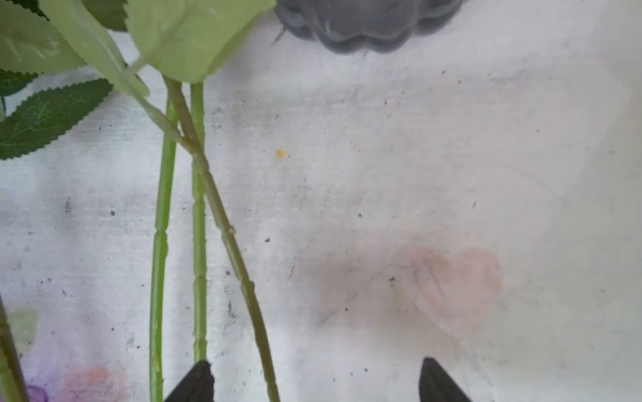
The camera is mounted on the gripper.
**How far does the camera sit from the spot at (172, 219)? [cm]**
about 15 cm

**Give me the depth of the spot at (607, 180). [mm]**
about 119 mm

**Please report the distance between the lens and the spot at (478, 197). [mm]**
about 127 mm

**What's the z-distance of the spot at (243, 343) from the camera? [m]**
about 0.14 m

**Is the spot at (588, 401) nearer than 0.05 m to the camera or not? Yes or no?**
no

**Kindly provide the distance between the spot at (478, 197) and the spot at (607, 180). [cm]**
about 5 cm

